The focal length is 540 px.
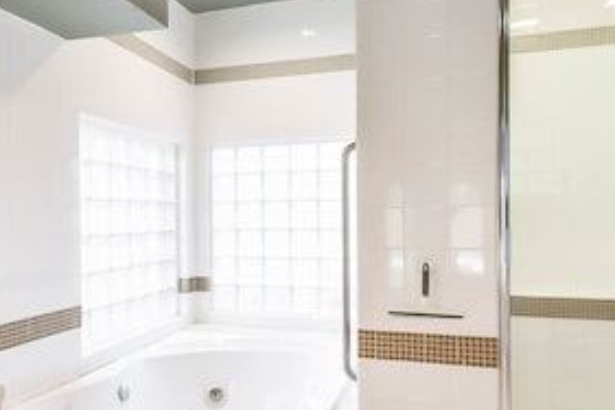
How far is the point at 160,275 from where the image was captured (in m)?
3.58

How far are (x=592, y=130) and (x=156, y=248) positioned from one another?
8.37ft

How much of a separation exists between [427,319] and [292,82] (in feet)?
7.01

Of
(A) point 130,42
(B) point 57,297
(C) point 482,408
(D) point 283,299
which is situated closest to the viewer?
(C) point 482,408

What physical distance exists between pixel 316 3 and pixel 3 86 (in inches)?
85.9

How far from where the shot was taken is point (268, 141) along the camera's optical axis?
12.4 feet

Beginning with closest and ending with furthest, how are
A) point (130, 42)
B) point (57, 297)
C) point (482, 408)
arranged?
point (482, 408)
point (57, 297)
point (130, 42)

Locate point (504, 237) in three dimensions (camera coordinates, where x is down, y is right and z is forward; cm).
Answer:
(12, 69, 204)

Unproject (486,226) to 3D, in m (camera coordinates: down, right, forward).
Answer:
(0.08, 0.62, 2.01)

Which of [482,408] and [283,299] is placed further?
[283,299]

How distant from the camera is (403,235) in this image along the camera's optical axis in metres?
2.08

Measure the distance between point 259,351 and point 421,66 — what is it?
6.10 feet

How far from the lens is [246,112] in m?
3.80

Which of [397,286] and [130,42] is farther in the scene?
[130,42]

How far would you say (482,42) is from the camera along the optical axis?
6.59ft

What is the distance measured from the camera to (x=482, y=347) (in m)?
2.00

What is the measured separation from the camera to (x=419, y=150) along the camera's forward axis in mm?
2064

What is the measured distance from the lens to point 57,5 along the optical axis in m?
2.09

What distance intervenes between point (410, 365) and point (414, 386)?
0.26ft

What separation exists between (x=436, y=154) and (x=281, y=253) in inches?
77.1

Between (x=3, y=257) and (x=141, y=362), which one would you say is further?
(x=141, y=362)

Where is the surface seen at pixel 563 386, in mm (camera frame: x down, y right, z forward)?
(756, 1040, 2387)

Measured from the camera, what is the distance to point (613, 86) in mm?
2409
